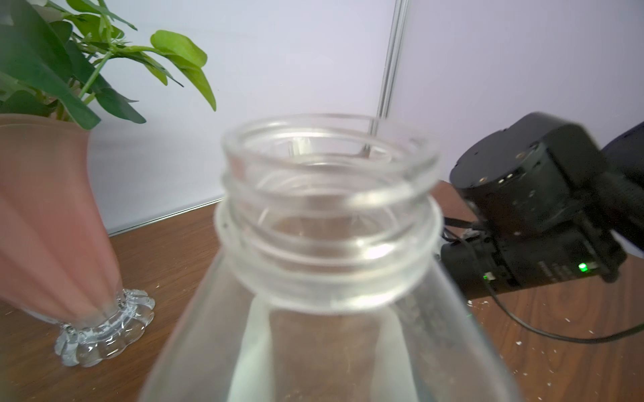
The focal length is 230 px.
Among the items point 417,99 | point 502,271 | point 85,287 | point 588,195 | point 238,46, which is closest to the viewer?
point 588,195

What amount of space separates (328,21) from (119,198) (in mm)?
550

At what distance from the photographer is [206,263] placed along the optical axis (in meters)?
0.357

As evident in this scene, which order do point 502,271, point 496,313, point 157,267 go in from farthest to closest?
point 157,267
point 496,313
point 502,271

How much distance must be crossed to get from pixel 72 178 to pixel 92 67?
0.080m

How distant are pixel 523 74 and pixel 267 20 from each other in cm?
53.2

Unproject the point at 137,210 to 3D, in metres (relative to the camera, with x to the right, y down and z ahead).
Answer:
(-0.368, -0.016, 0.448)

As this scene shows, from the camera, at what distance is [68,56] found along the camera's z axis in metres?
0.144

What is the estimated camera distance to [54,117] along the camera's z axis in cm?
15.2

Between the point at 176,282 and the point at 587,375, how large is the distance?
0.523 meters

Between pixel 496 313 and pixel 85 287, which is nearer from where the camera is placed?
pixel 85 287

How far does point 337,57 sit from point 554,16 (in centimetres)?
41.3

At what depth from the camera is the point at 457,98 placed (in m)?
0.571

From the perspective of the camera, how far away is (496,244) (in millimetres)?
183

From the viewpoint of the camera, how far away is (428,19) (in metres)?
0.554

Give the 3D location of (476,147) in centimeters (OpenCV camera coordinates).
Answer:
(12.0, -5.2, 17.6)

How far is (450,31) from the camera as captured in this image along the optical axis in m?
0.532

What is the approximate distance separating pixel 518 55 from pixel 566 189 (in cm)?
50.9

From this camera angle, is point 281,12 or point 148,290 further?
point 281,12

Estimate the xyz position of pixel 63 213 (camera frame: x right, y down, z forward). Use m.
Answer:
(-0.212, -0.004, 0.184)

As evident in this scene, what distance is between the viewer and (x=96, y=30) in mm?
178

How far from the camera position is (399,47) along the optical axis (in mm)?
622

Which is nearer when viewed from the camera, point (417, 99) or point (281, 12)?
point (281, 12)
